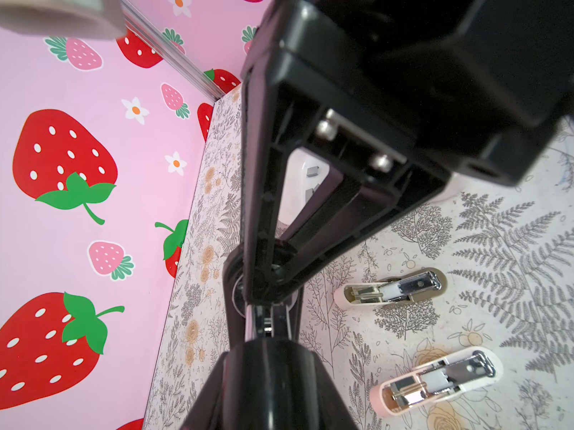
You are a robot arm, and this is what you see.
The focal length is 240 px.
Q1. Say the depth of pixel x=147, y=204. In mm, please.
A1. Approximately 576 millimeters

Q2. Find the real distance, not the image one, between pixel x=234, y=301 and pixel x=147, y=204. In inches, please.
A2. Approximately 22.7 inches

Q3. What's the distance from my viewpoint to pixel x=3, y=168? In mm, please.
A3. Approximately 393 millimeters

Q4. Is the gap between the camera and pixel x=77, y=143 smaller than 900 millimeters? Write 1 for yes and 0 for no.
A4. 1

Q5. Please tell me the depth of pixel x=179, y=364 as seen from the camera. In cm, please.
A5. Approximately 45.5 centimeters

